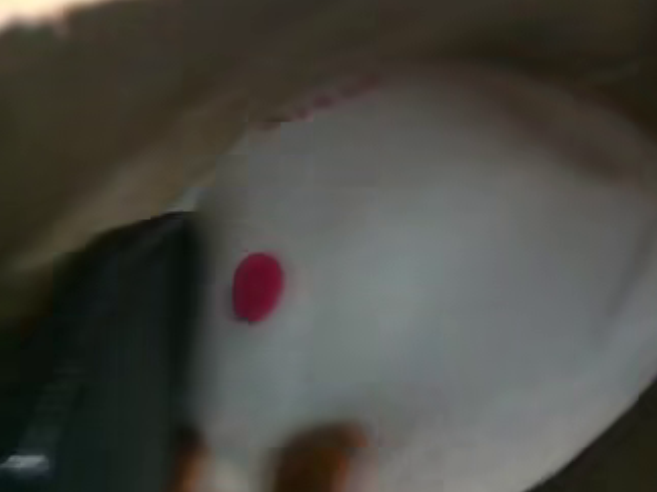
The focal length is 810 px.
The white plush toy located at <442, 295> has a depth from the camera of 8.3 cm.
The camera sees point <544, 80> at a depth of 9.3 cm.
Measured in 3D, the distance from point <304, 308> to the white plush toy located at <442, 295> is 1.5 cm.
